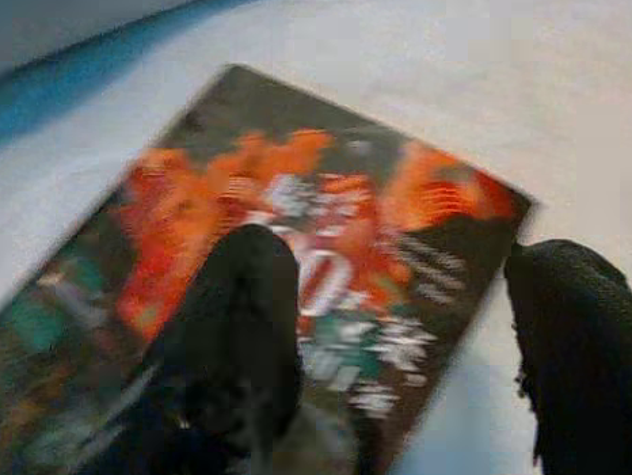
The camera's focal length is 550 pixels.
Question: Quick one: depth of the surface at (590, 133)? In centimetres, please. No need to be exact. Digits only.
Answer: 24

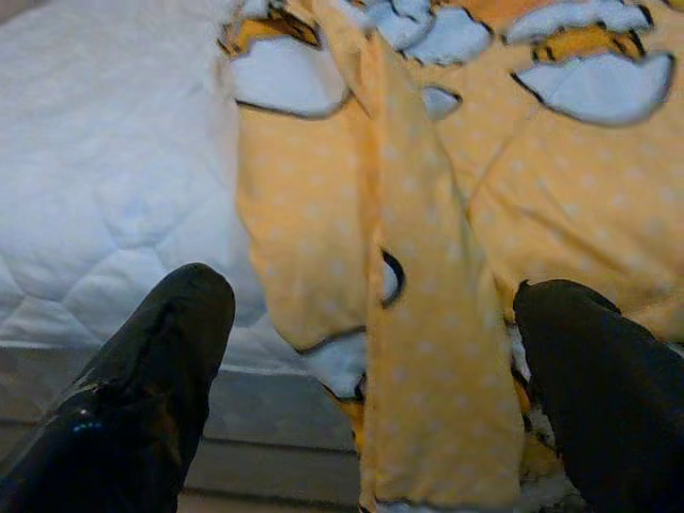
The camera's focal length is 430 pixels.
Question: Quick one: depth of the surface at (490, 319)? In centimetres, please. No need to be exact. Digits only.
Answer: 30

